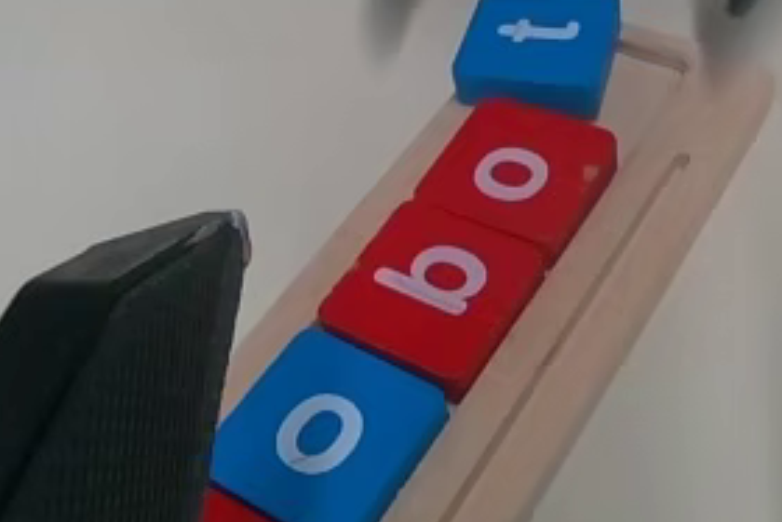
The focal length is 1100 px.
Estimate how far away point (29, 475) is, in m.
0.062
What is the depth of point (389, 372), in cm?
19.8
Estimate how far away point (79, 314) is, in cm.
7.4
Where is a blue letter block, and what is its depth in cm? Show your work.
Pixel: (330, 428)
Edges: (271, 515), (377, 357)
Size in pixels = sqrt((377 - 271)**2 + (515 - 357)**2) = 190 px
True size ~ 3.3 cm
Depth = focal length * true size / size in pixels = 1100 * 3.3 / 190 = 19.1 cm
